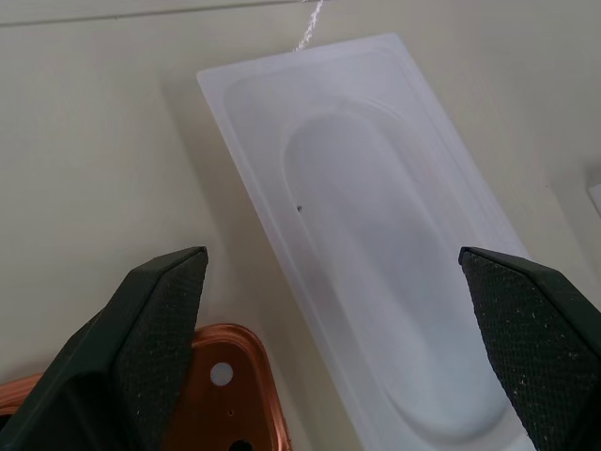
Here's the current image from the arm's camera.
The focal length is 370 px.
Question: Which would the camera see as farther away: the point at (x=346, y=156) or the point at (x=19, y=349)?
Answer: The point at (x=346, y=156) is the farther one.

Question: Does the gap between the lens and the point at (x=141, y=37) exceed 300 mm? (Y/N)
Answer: N

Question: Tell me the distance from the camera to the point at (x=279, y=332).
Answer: I'd estimate 106 mm.

